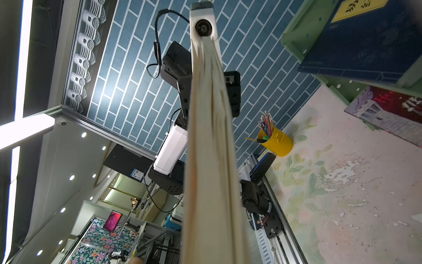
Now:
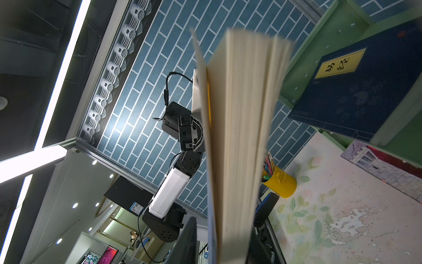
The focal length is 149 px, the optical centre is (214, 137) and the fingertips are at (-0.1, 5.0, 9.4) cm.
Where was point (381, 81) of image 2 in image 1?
[417, 13]
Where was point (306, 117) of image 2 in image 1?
[320, 66]
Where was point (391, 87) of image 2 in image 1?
out of view
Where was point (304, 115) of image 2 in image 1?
[317, 65]
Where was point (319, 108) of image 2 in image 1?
[336, 55]
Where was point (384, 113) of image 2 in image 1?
[418, 49]
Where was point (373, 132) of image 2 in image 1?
[403, 72]
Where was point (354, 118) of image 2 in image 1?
[380, 60]
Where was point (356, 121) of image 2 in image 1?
[382, 63]
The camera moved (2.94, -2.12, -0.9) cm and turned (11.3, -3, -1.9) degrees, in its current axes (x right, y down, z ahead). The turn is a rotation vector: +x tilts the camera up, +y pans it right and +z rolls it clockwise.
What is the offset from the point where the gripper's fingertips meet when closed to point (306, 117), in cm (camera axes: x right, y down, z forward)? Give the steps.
Same point in image 1: (320, 66)
Lens distortion: small
Without the rotation = (320, 66) rotated by (-11.3, 3, 1.9) degrees = (326, 101)
Parallax in x = 326 - 306 = 20 px
Pixels from centre = 326 - 214 = 112 px
Depth = (focal length * move right - pixels from centre * move ahead) / parallax = (149 * 2.94 - 112 * (-0.9)) / 20 = (438.06 - (-100.8)) / 20 = 538.86 / 20 = 26.9 cm
Right of the camera = (x - centre x) * depth / focal length = (306 - 214) * 26.9 / 149 = 16.6 cm
Down from the camera = (y - centre y) * depth / focal length = (117 - 137) * 26.9 / 149 = -3.6 cm
Offset = (right, down, depth) - fingertips = (16.6, -3.6, 26.9) - (-0.1, 5.0, 9.4) = (16.7, -8.6, 17.5) cm
Between the fingers? no
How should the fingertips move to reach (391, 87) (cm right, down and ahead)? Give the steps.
Same point in image 1: out of view, so can't triangulate
Depth ~ 15.9 cm
Right of the camera = (x - centre x) * depth / focal length = (391 - 214) * 15.9 / 149 = 18.9 cm
Down from the camera = (y - centre y) * depth / focal length = (87 - 137) * 15.9 / 149 = -5.3 cm
Offset = (right, down, depth) - fingertips = (18.9, -5.3, 15.9) - (-0.1, 5.0, 9.4) = (19.0, -10.3, 6.5) cm
Between the fingers? no
